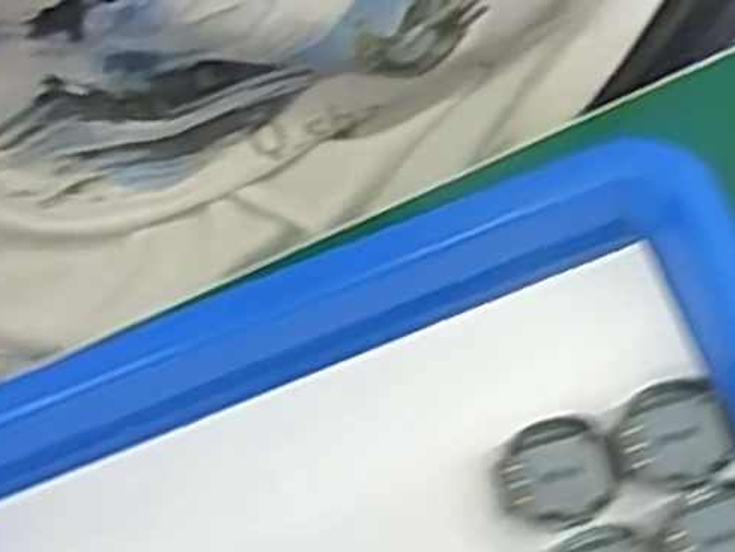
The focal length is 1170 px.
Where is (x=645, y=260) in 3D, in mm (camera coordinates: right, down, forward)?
(69, -4, 290)

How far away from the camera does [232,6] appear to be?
31.1cm

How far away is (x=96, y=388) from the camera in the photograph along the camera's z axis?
30.6 centimetres

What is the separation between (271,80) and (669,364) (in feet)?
0.52

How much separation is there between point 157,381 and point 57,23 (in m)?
0.09

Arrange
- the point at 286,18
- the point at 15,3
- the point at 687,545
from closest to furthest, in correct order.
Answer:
the point at 687,545, the point at 15,3, the point at 286,18

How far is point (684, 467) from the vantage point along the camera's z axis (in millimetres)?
269

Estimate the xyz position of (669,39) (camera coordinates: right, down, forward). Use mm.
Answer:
(108, -85, 418)

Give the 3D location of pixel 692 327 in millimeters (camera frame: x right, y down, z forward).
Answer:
(80, 12, 283)

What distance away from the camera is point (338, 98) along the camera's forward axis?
0.38 m

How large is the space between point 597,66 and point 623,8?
0.076 feet

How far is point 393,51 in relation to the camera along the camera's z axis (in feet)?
1.12

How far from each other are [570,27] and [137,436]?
0.696 ft

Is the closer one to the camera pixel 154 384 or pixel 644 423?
pixel 644 423

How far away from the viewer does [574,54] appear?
0.41 m

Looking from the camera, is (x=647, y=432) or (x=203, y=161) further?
(x=203, y=161)

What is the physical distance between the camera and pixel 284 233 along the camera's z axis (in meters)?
0.39

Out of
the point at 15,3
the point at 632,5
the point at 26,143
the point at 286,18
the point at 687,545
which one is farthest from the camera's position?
the point at 632,5

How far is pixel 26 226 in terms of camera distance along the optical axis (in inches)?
15.23

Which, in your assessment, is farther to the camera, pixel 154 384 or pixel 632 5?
pixel 632 5

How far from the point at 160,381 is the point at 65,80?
0.356 ft

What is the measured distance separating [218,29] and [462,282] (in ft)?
0.30

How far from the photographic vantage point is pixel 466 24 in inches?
13.63
